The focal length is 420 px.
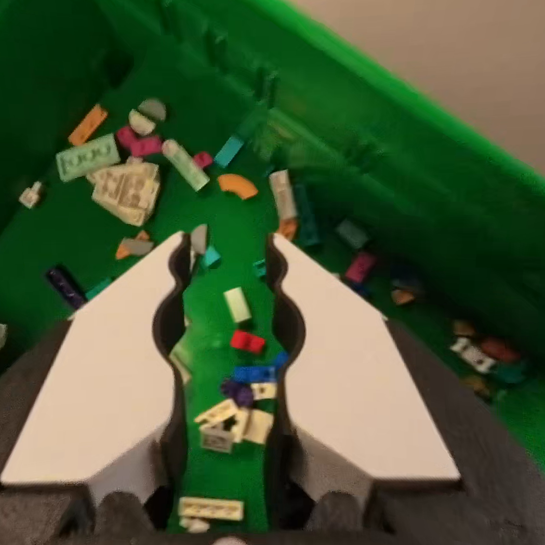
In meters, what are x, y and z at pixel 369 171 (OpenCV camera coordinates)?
(0.036, -0.039, 0.170)

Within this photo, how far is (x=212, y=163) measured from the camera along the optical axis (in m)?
0.22

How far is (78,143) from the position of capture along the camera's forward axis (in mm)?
214

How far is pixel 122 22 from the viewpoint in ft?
0.61

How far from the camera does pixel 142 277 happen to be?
0.347ft

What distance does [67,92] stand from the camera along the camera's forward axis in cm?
19.7

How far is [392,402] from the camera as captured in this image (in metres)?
0.08

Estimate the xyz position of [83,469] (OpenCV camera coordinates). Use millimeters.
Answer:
(-30, 30, 61)

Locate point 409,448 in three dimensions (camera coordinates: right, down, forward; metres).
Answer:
(0.021, 0.029, 0.070)

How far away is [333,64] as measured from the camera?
12.9cm

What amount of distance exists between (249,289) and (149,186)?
0.07 m

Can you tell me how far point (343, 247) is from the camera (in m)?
0.22

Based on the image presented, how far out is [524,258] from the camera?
15.6 centimetres
